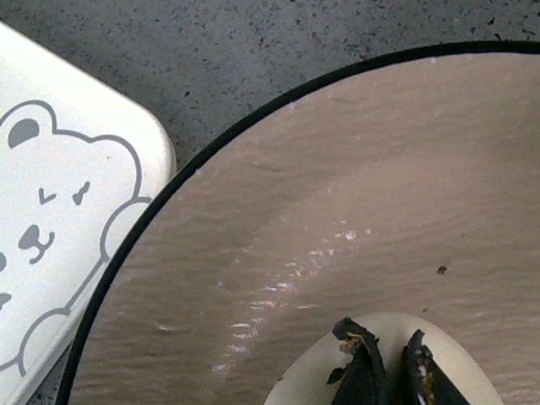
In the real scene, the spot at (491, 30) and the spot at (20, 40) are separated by 215mm, point to point.
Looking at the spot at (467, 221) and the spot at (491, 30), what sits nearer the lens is the spot at (467, 221).
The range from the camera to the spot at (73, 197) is 256mm.
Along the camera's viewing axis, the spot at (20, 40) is 285mm out.
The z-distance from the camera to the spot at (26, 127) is 282mm.
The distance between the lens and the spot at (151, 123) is 240mm.
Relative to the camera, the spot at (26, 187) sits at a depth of 268mm.
